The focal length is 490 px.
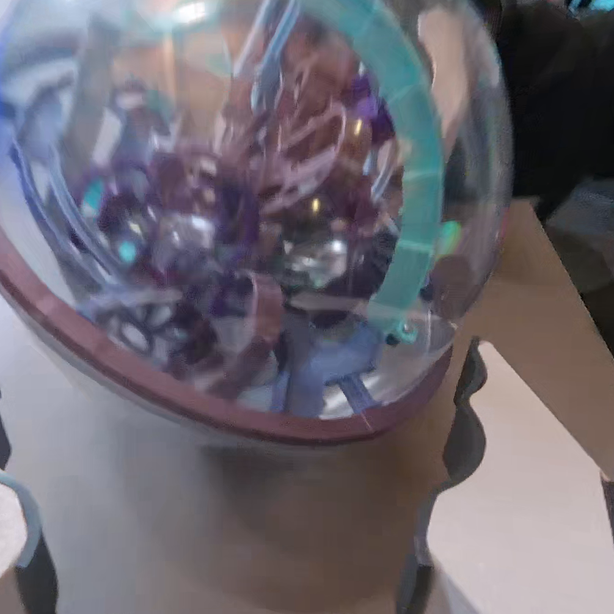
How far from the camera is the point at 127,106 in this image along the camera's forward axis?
4.19 inches

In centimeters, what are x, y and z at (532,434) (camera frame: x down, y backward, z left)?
(2.5, -9.7, -4.0)

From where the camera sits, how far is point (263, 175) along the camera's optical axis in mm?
111

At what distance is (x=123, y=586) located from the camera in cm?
14.3

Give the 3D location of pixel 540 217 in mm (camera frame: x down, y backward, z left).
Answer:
(-98, -658, -265)

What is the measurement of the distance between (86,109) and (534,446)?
11.2cm

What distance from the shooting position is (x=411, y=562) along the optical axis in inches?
2.84

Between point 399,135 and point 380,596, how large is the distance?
14.9 cm

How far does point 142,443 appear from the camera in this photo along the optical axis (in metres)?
0.180

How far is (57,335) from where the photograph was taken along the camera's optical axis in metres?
0.091

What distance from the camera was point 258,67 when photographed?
114 millimetres

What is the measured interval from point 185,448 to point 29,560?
0.420 feet

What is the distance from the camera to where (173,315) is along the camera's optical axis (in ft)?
0.332

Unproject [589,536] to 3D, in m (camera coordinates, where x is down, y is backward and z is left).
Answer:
(0.035, -0.076, -0.040)

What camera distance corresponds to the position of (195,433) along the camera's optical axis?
0.353ft
